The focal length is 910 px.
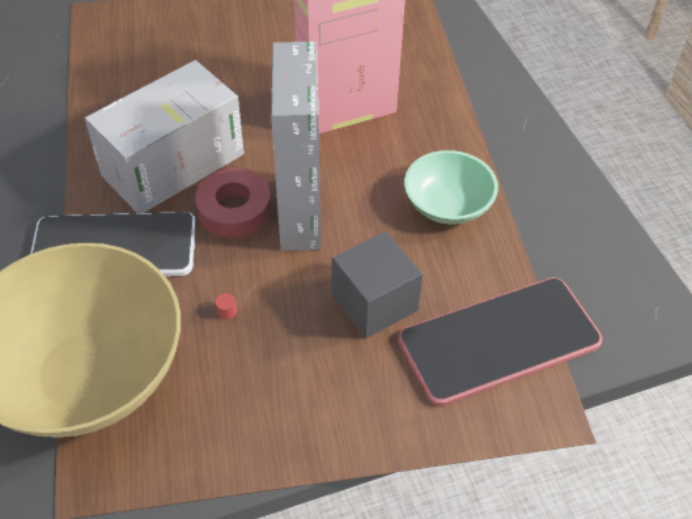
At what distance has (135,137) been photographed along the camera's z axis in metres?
0.789

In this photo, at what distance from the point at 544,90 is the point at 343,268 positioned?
1.754m

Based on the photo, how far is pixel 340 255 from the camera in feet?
2.429

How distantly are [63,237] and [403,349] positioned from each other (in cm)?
32.2

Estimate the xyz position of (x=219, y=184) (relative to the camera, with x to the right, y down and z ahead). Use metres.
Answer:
(-0.117, -0.069, 0.833)

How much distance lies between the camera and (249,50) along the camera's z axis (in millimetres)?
981

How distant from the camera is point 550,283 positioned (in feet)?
2.566

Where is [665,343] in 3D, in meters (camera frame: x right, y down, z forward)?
(0.264, 0.069, 0.757)

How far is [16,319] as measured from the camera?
731mm

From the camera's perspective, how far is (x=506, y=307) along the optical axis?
30.14 inches

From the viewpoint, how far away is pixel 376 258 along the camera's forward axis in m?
0.739

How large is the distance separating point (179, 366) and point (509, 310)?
0.911ft

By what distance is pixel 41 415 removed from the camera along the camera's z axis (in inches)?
27.37

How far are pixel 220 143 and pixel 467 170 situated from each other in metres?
0.234

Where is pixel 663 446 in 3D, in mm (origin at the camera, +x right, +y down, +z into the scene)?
(603, 355, 1737)

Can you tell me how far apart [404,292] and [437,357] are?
0.194 ft

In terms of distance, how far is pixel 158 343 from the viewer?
28.45 inches
